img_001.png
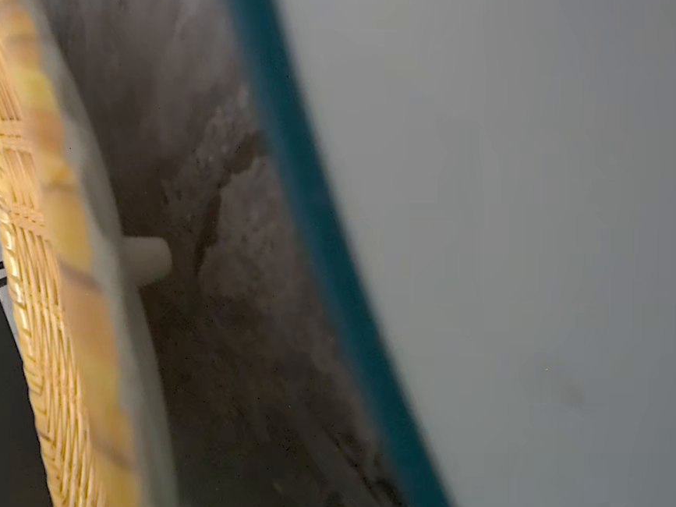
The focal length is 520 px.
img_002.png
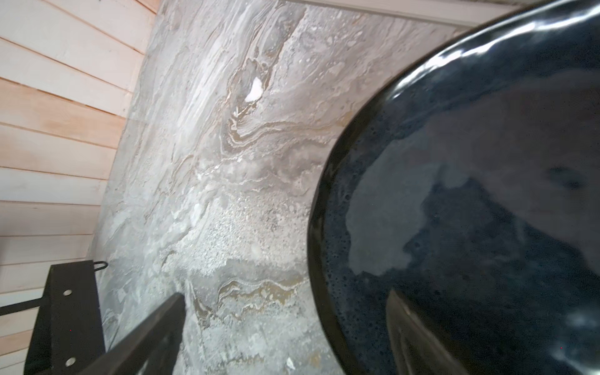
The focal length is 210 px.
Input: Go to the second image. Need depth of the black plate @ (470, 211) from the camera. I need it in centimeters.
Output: 9 cm
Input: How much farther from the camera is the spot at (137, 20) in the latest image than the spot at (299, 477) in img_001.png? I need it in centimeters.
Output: 27 cm
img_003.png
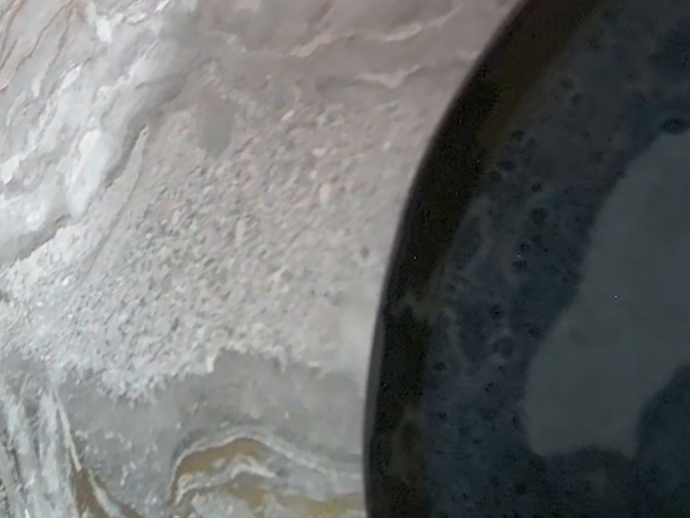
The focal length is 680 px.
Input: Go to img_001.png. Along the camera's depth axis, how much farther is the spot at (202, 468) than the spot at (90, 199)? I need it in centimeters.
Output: 6 cm
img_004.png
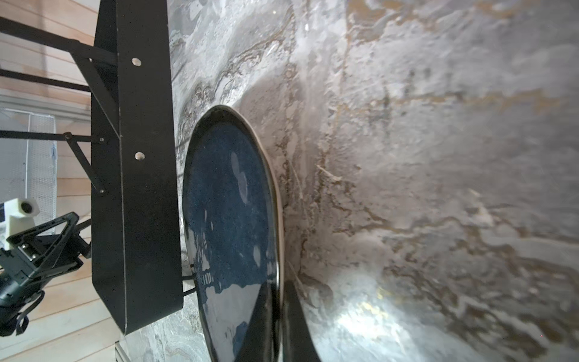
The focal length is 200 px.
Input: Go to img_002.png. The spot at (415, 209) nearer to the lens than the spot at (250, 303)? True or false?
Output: True
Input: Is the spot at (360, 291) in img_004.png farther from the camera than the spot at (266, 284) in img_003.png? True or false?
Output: False
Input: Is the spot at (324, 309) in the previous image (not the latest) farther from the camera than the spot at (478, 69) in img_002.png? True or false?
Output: True
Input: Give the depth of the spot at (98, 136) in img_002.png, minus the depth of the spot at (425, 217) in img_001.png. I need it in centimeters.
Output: 35 cm
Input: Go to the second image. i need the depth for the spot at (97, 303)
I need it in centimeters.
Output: 33 cm
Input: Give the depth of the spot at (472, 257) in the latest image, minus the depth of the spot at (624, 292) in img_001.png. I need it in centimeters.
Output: 3 cm
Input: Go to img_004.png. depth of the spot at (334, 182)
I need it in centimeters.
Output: 11 cm
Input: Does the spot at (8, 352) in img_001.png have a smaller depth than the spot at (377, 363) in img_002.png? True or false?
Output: False
